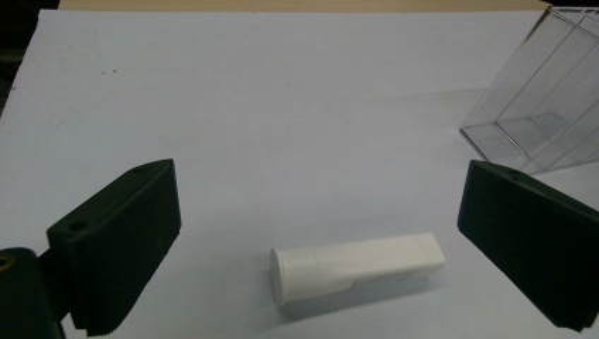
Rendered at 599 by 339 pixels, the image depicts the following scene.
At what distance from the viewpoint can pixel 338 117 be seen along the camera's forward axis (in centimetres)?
25.2

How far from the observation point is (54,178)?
0.18 metres

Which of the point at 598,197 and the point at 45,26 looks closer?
the point at 598,197

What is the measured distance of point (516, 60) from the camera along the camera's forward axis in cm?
20.6

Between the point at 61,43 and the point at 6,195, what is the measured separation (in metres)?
0.16

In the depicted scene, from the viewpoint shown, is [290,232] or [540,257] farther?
[290,232]

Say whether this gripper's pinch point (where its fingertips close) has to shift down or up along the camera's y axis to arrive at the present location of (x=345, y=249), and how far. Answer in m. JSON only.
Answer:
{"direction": "down", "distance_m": 0.038}

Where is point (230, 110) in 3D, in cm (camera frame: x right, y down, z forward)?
(-5.4, -4.6, 23.9)

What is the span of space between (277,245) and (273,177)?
4.8 cm

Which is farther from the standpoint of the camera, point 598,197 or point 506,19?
point 506,19

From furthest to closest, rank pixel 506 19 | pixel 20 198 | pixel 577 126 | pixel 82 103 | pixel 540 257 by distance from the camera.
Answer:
pixel 506 19 > pixel 82 103 > pixel 577 126 > pixel 20 198 > pixel 540 257

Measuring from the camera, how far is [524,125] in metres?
0.21

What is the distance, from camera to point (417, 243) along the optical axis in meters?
0.16

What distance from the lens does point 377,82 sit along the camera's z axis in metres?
0.29

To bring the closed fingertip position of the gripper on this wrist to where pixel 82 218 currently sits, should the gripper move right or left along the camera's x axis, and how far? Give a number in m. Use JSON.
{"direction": "left", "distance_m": 0.054}

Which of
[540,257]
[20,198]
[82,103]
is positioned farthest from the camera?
[82,103]

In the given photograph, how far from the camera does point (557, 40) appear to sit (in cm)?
18.2

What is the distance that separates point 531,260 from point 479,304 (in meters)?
0.12

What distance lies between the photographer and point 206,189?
191 mm

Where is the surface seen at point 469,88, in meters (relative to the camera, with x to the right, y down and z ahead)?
(0.173, -0.083, 0.310)

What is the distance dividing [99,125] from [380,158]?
0.20m

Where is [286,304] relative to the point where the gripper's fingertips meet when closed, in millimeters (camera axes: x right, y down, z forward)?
(-17, 66, 44)

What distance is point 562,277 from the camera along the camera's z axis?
0.07 m

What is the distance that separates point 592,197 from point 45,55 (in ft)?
1.47

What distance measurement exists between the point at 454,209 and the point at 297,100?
5.73 inches

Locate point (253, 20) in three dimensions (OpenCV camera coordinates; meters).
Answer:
(-0.050, -0.163, 0.334)

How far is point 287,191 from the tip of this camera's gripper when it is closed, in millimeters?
90
